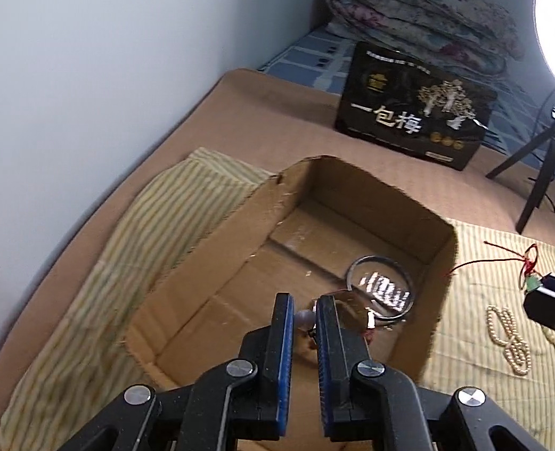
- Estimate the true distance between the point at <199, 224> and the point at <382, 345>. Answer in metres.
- 0.204 m
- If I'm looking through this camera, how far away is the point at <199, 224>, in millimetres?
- 318 mm
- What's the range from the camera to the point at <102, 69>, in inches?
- 10.7 in
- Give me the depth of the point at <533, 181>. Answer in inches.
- 19.6 in
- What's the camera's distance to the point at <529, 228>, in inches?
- 15.8 in
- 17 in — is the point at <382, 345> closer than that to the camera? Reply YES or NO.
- YES
